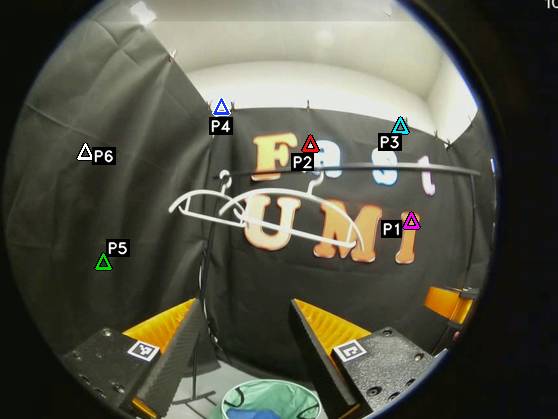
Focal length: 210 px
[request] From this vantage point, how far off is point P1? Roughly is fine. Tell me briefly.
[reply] Approximately 951mm.
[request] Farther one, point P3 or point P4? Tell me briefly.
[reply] Probably point P4.
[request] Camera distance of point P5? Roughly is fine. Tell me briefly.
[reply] About 519mm from the camera.
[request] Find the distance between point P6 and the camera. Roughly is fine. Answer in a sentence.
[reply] It's 402mm away.
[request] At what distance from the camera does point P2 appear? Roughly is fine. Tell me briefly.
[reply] Close to 1098mm.
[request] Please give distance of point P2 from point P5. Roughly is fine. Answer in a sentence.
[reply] It's about 1177mm.
